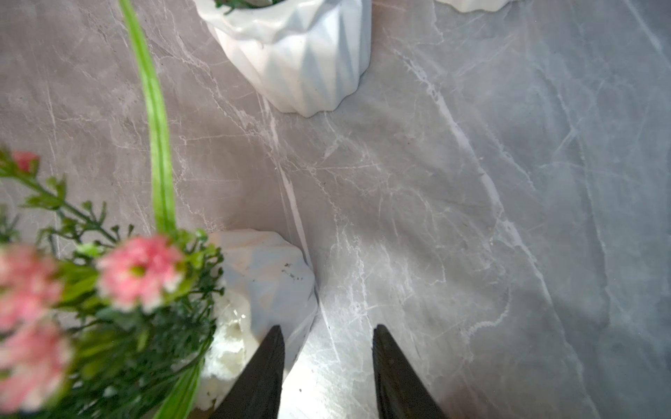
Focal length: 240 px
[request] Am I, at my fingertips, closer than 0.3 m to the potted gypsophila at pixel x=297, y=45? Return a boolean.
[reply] True
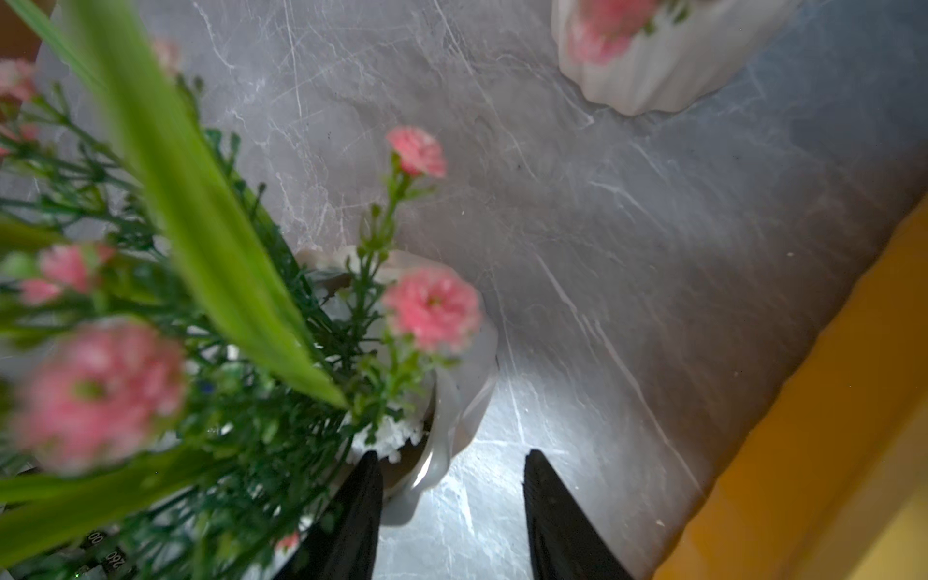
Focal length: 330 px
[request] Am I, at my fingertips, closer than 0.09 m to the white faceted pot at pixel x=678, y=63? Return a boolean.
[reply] False
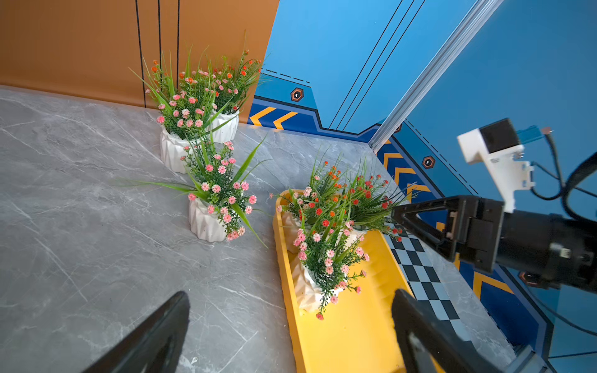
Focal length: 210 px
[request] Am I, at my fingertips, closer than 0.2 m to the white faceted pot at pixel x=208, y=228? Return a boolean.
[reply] False
